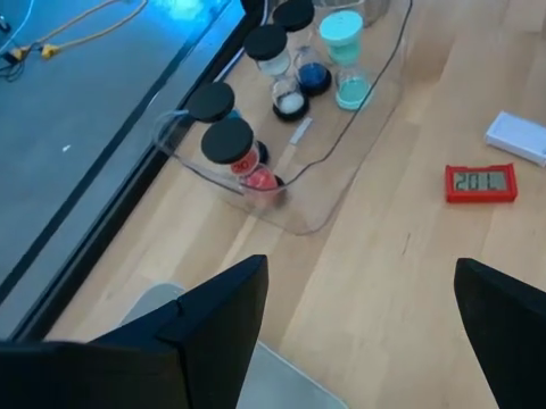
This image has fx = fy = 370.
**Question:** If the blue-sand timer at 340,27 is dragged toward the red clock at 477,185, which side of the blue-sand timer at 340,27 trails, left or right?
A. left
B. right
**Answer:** A. left

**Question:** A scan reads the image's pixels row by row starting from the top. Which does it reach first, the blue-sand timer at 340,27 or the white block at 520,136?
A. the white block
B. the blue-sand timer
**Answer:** B. the blue-sand timer

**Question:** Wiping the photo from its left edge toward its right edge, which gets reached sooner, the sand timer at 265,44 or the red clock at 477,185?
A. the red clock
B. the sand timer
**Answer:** B. the sand timer

